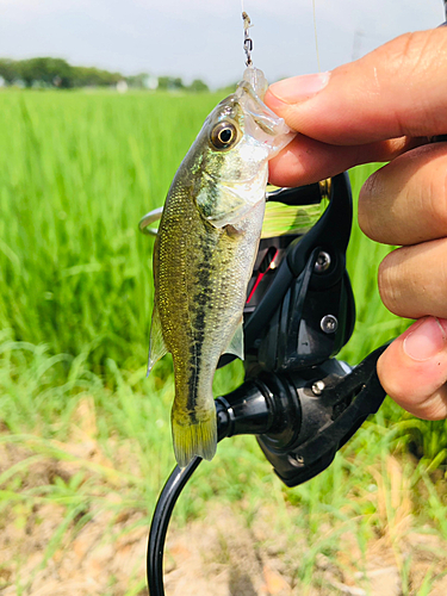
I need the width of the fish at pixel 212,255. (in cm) 2.5 cm
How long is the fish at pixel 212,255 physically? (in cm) 10.3 cm
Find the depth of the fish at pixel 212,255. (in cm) 16.7 cm
